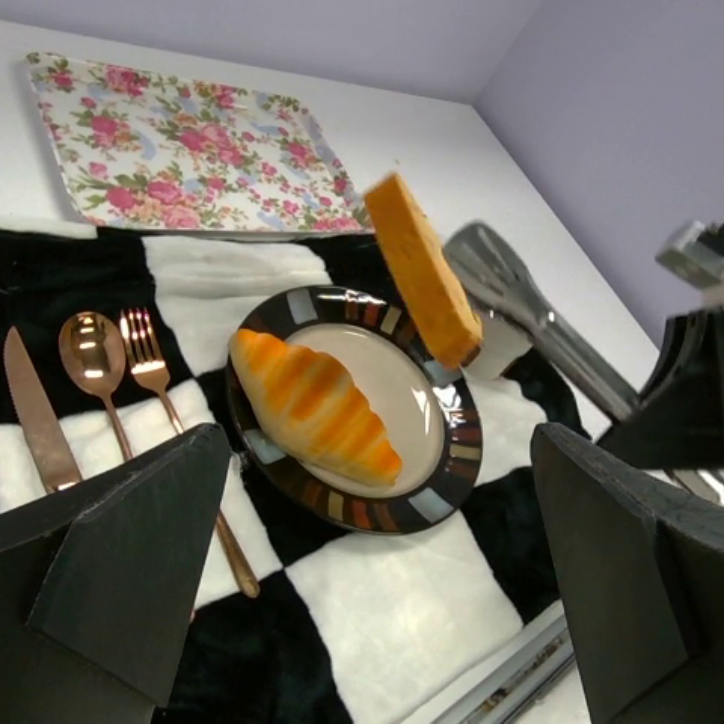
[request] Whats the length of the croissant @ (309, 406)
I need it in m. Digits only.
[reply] 0.125
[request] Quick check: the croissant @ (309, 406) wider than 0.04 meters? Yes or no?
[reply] Yes.
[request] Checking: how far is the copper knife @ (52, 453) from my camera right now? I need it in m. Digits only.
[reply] 0.337
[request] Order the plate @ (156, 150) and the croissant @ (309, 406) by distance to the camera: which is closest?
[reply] croissant
